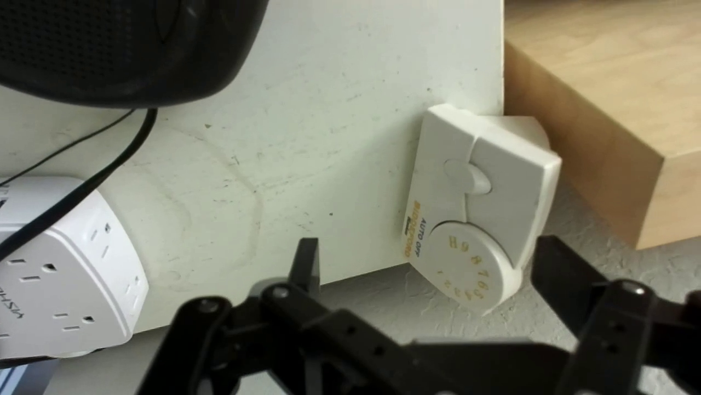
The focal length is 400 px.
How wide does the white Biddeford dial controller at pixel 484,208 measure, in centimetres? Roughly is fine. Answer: approx. 8 cm
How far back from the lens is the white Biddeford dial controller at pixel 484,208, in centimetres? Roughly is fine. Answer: approx. 20 cm
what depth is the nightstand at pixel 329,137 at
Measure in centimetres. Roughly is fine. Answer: approx. 22 cm
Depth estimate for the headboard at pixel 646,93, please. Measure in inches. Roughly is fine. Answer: approx. 7 in
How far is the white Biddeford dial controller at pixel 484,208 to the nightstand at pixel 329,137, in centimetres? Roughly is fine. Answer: approx. 9 cm
